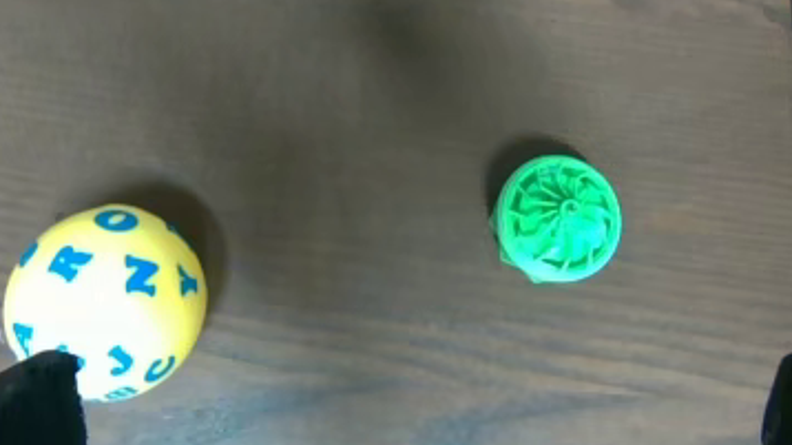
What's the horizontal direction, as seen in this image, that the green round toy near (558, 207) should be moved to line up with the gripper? left
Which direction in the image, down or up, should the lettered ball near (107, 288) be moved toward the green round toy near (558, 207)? up
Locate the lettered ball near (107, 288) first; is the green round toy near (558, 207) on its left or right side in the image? right
